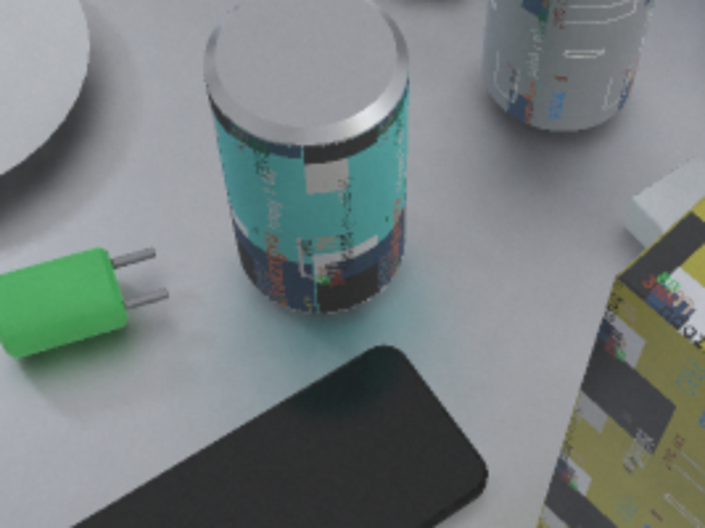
Measured from the camera, the can near <312, 141> is 0.415 m away.
Judging by eye, the phone near <265, 524> is 0.468 m from the camera.
The distance between the camera and the plug near <64, 299> comes out to 0.497 m.
Seen from the camera, the spot at <489, 267> lies at a depth of 0.527 m.
From the phone near <265, 524> to the spot at <339, 502> it is 0.027 m.
The vector from the plug near <64, 299> to the can near <312, 141> has a length of 0.134 m.
Out of the spot at <339, 502> and the spot at <426, 106>, the one further from the camera is the spot at <426, 106>.
Relative to the camera, the spot at <254, 489> sits at a depth of 0.475 m.
